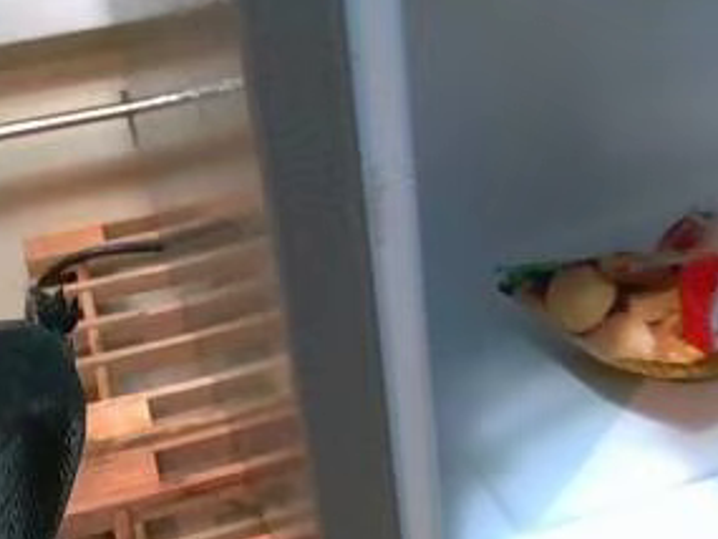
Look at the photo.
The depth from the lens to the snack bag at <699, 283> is 36.4 centimeters.
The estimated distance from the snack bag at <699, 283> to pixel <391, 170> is 17.7 centimeters.
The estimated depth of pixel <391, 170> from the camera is 23.1 centimeters.
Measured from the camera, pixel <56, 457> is 9.3 centimeters away.
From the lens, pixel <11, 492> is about 8.1 centimeters away.
